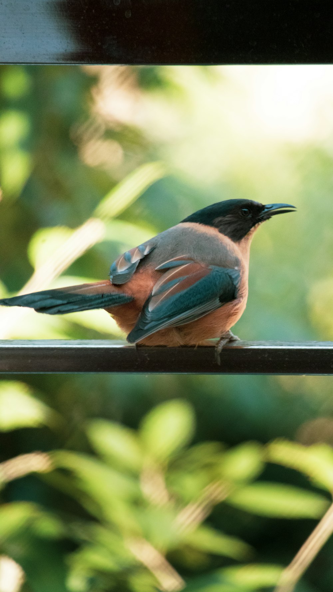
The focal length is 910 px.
Where along the depth axis is the green leaf at pixel (x=278, y=501), counting from the camera? Round it. -> approximately 81 cm
Seen from the camera, which is farther off, the surface at (x=269, y=454) or the surface at (x=208, y=322)? -> the surface at (x=269, y=454)
In this photo, does the surface at (x=269, y=3) lie less than 33 cm from the point the shot was taken from? (Y/N) -> N
Estimate depth: the surface at (x=40, y=10). Round it. -> approximately 59 cm
How distant is the green leaf at pixel (x=278, y=501) from the surface at (x=208, y=322)? Round it. -> approximately 22 cm
